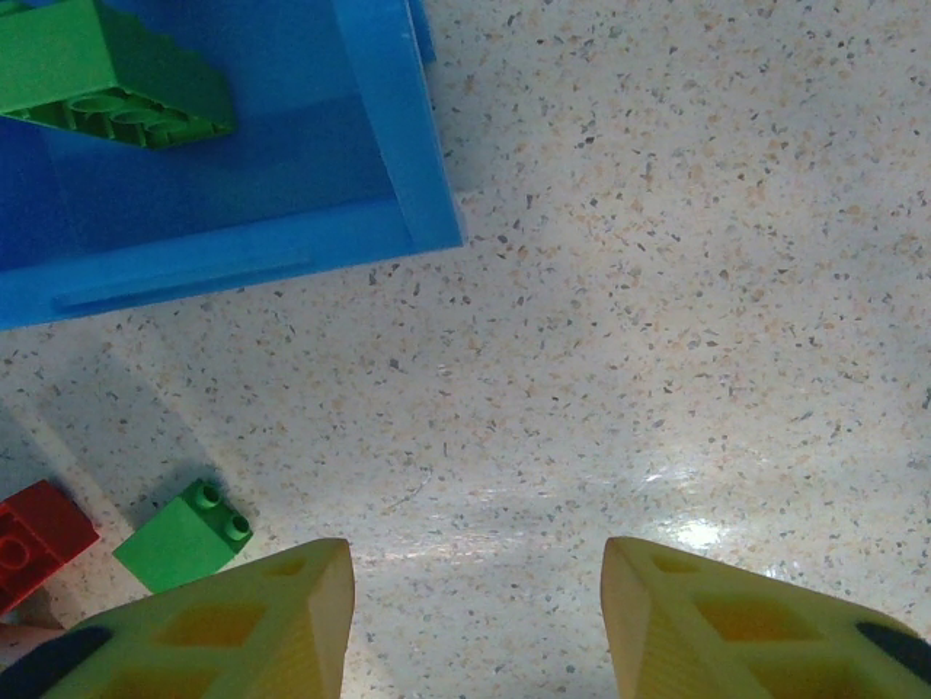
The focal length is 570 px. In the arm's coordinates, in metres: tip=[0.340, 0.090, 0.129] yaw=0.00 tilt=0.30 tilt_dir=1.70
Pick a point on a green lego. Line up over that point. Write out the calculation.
Green lego: pixel (82, 66)
Spot straight below the gripper: (486, 398)
Error right in the picture: about -0.090 m
Error up in the picture: about 0.094 m
Picture right, in the arm's axes = (cos(yaw), sin(yaw)) = (cos(0.00), sin(0.00)) = (1.000, 0.000)
Picture up, in the arm's axes = (-sin(yaw), cos(yaw)) = (0.000, 1.000)
Move = error right * picture right + error up * picture up = -0.090 * (1.000, 0.000) + 0.094 * (0.000, 1.000) = (-0.090, 0.094) m
Target = tip + move = (0.340, 0.090) + (-0.090, 0.094) = (0.250, 0.184) m
Distance to move = sqrt((-0.090)^2 + 0.094^2) = 0.130 m
Lined up before the move (within 0.02 m)? 0.130 >= 0.02, so no
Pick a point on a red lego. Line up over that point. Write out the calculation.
Red lego: pixel (44, 530)
Spot straight below the gripper: (486, 398)
Error right in the picture: about -0.162 m
Error up in the picture: about -0.045 m
Picture right, in the arm's axes = (cos(yaw), sin(yaw)) = (cos(0.00), sin(0.00)) = (1.000, 0.000)
Picture up, in the arm's axes = (-sin(yaw), cos(yaw)) = (0.000, 1.000)
Move = error right * picture right + error up * picture up = -0.162 * (1.000, 0.000) + (-0.045) * (0.000, 1.000) = (-0.162, -0.045) m
Target = tip + move = (0.340, 0.090) + (-0.162, -0.045) = (0.178, 0.045) m
Distance to move = sqrt((-0.162)^2 + (-0.045)^2) = 0.168 m
Lined up before the move (within 0.02 m)? 0.168 >= 0.02, so no
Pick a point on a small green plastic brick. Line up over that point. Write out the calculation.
Small green plastic brick: pixel (198, 532)
Spot straight below the gripper: (486, 398)
Error right in the picture: about -0.107 m
Error up in the picture: about -0.047 m
Picture right, in the arm's axes = (cos(yaw), sin(yaw)) = (cos(0.00), sin(0.00)) = (1.000, 0.000)
Picture up, in the arm's axes = (-sin(yaw), cos(yaw)) = (0.000, 1.000)
Move = error right * picture right + error up * picture up = -0.107 * (1.000, 0.000) + (-0.047) * (0.000, 1.000) = (-0.107, -0.047) m
Target = tip + move = (0.340, 0.090) + (-0.107, -0.047) = (0.233, 0.043) m
Distance to move = sqrt((-0.107)^2 + (-0.047)^2) = 0.117 m
Lined up before the move (within 0.02 m)? 0.117 >= 0.02, so no
